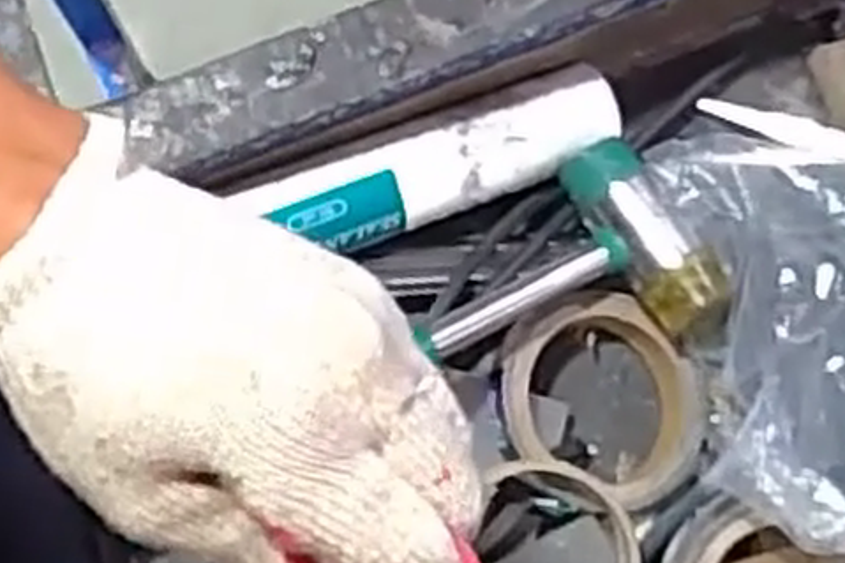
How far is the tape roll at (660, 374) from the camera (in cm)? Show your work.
Endpoints: (629, 295), (630, 513)
Actual span ≈ 10.1 cm
Span in pixels = √((630 - 629)² + (513 - 295)²) = 218 px
Focal length ≈ 1340 px
Depth = focal length · actual span / span in pixels = 1340 · 10.1 / 218 = 62.1 cm
